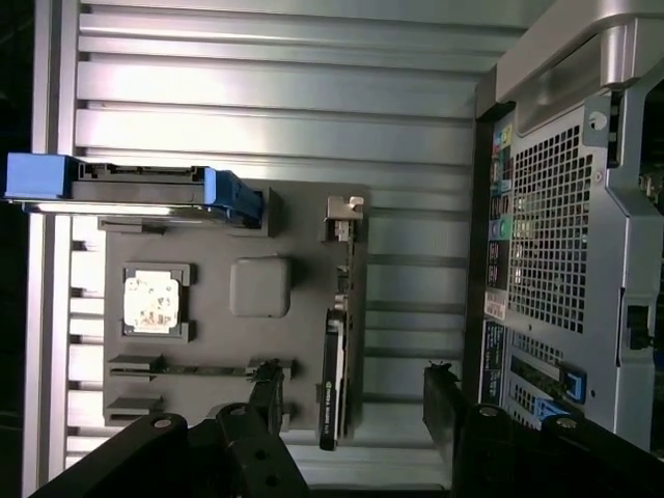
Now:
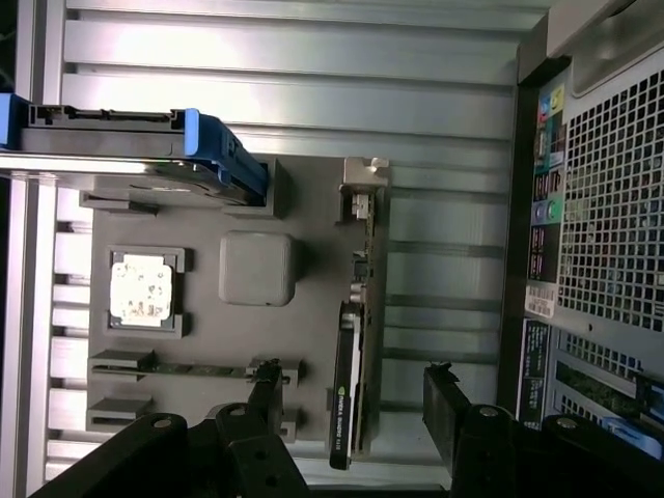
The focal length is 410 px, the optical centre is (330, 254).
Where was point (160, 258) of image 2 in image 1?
[167, 273]
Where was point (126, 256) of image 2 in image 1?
[137, 272]
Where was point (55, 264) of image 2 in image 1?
[71, 279]
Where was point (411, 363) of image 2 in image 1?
[389, 360]
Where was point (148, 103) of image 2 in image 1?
[154, 135]
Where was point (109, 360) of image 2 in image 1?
[125, 364]
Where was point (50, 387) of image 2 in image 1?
[68, 389]
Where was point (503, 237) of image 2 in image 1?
[466, 250]
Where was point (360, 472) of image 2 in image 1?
[345, 454]
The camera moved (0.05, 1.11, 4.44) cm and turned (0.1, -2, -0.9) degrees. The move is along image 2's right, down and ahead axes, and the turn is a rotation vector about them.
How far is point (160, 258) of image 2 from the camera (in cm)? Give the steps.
In image 1: (167, 273)
Lens distortion: small
Corrected for the turn = (167, 273) rotated by (-0.1, 2, 0.9) degrees = (183, 271)
Shift in x = 183 - 160 = 23 px
Pixels from centre = 183 - 330 = -147 px
Depth = (focal length × move right - pixels from centre × move ahead) / shift = (410 × 0.05 - (-147) × 4.44) / 23 = (20.5 - (-652.68)) / 23 = 673.18 / 23 = 29.3 cm
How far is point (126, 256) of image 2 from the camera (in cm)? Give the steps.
In image 1: (137, 272)
Lens distortion: small
Corrected for the turn = (137, 272) rotated by (-0.1, 2, 0.9) degrees = (154, 270)
Shift in x = 154 - 126 = 28 px
Pixels from centre = 154 - 330 = -176 px
Depth = (focal length × move right - pixels from centre × move ahead) / shift = (410 × 0.05 - (-176) × 4.44) / 28 = (20.5 - (-781.44)) / 28 = 801.94 / 28 = 28.6 cm
